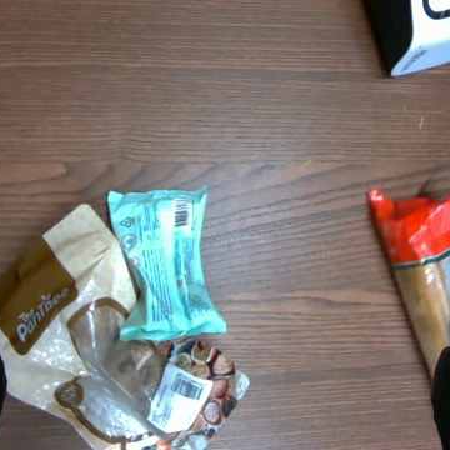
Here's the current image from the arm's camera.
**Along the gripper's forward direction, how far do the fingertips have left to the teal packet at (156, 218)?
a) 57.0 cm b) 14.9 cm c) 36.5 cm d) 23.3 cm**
d

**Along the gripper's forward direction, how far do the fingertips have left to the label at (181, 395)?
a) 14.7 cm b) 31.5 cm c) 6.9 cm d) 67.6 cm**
a

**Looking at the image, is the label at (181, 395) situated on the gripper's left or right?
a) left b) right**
a

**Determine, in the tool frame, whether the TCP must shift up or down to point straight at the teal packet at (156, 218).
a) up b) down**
b

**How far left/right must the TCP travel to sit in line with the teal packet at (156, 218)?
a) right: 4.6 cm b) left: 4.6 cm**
b

